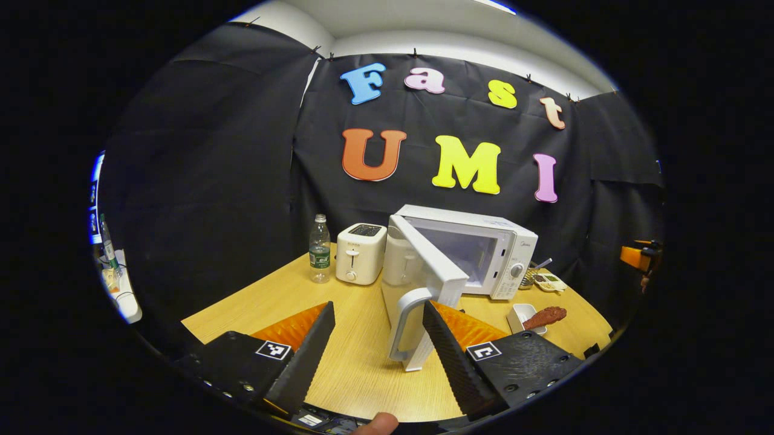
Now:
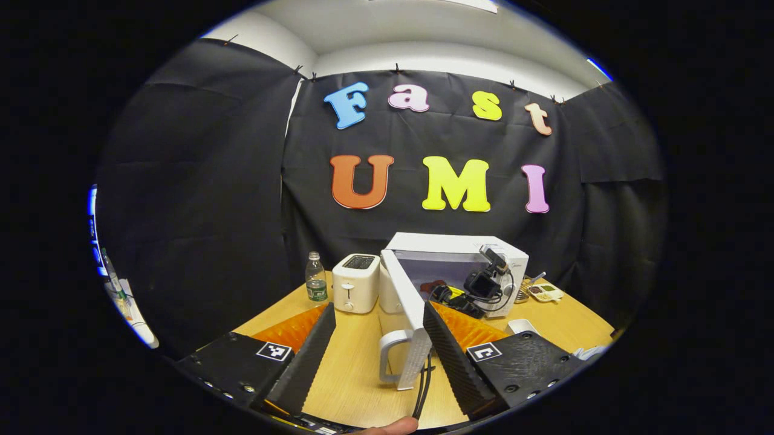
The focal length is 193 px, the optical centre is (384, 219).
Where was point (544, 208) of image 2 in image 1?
[553, 197]
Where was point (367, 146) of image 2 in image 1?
[381, 121]
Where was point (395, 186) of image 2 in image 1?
[406, 161]
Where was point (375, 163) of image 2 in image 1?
[387, 137]
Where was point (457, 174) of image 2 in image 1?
[469, 154]
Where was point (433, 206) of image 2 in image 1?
[443, 184]
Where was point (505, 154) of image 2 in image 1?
[518, 141]
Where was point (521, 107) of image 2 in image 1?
[536, 99]
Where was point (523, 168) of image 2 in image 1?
[535, 156]
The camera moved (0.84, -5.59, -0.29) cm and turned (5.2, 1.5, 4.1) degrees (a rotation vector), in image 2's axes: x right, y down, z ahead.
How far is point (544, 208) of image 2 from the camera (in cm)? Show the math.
In image 1: (553, 197)
Lens distortion: too large to triangulate
Depth by eye ≈ 76.5 cm
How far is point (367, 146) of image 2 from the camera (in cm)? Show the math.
In image 1: (381, 121)
Lens distortion: too large to triangulate
Depth by eye ≈ 88.1 cm
